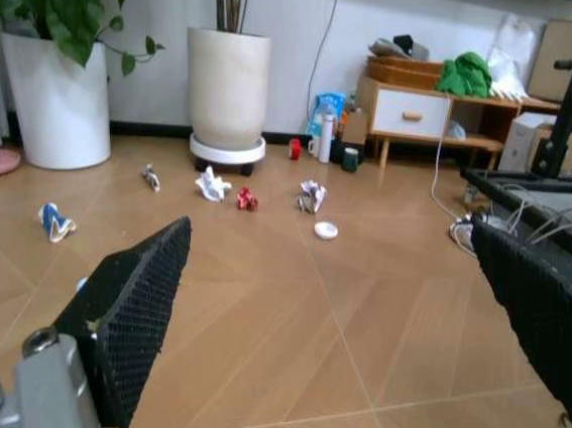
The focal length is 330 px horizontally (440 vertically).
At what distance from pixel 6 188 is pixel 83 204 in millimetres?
302

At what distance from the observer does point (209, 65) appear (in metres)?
1.44

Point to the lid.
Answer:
[326, 231]

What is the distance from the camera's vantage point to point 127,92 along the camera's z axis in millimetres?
1872

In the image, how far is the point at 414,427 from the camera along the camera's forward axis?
0.67 meters

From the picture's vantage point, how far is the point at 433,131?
6.374 feet

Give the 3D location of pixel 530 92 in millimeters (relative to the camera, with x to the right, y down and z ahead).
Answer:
(1819, -680, 2330)

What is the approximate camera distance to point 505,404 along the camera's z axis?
2.429 ft

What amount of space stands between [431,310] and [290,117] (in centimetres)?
136.7

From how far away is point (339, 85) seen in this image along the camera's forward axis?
2.08 metres

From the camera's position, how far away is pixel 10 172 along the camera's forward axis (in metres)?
1.35

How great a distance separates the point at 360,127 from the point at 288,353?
1347 millimetres

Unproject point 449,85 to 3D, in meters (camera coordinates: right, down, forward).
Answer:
(1.000, -0.590, 1.940)

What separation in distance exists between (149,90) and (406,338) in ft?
5.58

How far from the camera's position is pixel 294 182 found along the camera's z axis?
5.382 feet

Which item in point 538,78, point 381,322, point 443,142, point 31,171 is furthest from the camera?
point 538,78

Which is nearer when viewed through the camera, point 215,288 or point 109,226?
point 215,288

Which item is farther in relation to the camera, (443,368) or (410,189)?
(410,189)
